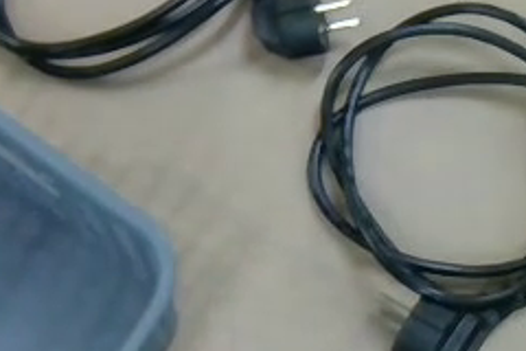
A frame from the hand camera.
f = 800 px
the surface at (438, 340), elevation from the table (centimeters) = 3.2
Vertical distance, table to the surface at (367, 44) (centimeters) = 1.7
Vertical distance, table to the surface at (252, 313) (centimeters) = 0.0
